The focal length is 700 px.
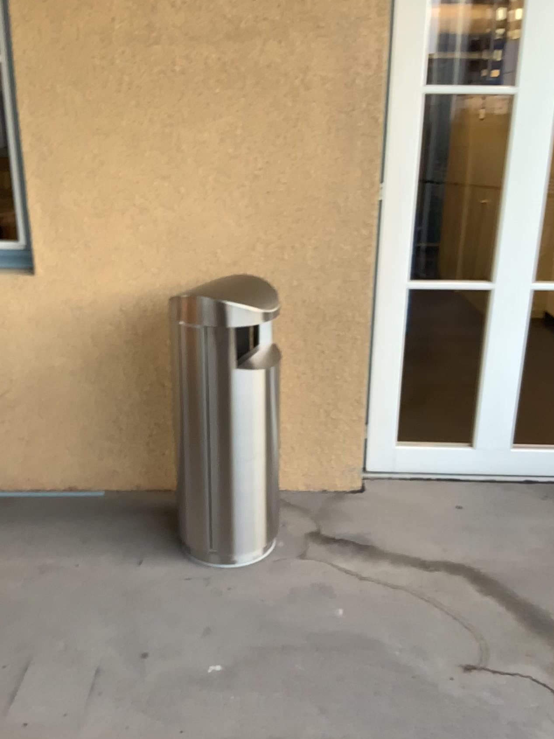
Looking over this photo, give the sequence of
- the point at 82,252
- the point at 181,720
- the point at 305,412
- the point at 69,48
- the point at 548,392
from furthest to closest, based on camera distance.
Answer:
the point at 548,392, the point at 305,412, the point at 82,252, the point at 69,48, the point at 181,720

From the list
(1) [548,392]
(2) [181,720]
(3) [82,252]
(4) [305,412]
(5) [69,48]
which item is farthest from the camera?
(1) [548,392]

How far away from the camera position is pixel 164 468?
3.17 m

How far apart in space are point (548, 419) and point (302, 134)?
2241 millimetres

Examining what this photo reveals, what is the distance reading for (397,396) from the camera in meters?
4.02

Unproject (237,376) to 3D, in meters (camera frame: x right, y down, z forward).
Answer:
(-0.14, 0.02, 2.41)

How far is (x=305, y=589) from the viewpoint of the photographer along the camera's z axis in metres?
2.52

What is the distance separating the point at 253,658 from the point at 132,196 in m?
1.76

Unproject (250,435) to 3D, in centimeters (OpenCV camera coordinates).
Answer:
(-10, 24, 253)

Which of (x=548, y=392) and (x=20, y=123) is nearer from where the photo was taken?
(x=20, y=123)

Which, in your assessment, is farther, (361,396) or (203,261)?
(361,396)

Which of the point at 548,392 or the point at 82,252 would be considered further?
the point at 548,392

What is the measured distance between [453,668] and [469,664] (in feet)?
0.18

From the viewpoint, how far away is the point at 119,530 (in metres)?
2.90

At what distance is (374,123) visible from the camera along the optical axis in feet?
9.12

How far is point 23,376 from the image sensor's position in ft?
9.95

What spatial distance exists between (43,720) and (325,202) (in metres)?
2.02

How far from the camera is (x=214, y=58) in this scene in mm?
2610

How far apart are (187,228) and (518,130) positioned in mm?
1410

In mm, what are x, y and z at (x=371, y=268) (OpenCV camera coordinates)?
(403, -432, 2994)

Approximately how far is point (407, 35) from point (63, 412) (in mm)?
2103

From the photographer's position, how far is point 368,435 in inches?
130

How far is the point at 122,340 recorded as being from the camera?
117 inches
